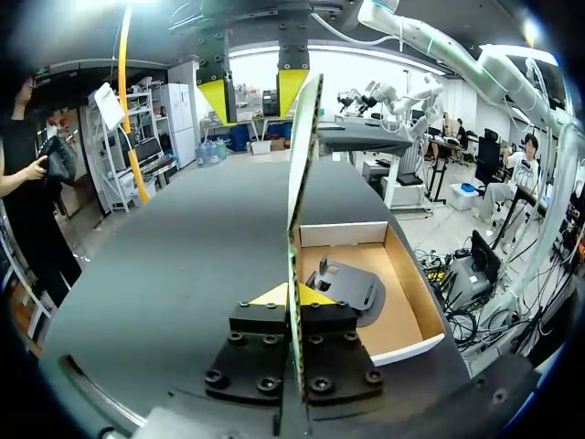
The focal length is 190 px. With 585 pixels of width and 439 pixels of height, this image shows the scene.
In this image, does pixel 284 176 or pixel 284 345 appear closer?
pixel 284 345

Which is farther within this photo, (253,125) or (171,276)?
(253,125)

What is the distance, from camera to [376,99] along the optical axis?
3.803 ft

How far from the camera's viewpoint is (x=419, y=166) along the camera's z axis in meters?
1.709

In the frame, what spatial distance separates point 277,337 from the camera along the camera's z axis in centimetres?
6.9

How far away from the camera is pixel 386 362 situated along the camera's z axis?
125 millimetres

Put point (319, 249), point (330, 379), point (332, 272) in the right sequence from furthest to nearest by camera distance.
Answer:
point (319, 249)
point (332, 272)
point (330, 379)

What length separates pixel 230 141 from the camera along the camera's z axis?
4.157 meters

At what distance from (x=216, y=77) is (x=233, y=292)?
237mm

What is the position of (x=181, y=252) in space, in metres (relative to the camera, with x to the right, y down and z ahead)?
(-0.199, 0.067, 0.295)

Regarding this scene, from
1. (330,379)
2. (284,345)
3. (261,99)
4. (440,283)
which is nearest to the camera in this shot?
(330,379)

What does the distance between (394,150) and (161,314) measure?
1521mm

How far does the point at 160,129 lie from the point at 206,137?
1234 mm

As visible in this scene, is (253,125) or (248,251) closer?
(248,251)

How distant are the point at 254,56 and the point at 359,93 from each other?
3.513 meters

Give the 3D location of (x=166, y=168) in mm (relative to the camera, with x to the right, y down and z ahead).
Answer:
(-1111, -405, 1389)

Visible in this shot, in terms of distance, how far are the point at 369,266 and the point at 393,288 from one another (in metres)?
0.049

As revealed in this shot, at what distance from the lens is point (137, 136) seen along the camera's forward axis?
236.0 cm

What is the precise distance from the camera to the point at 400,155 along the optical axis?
4.116 feet

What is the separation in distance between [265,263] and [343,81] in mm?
4952

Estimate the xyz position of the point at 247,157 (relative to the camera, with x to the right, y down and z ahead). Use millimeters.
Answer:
(-966, -1181, 3782)

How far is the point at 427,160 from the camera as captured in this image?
344.2 centimetres

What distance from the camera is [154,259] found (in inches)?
10.96
